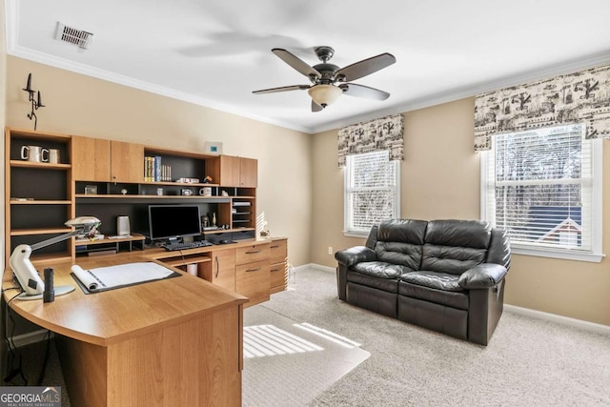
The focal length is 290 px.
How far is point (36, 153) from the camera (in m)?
2.50
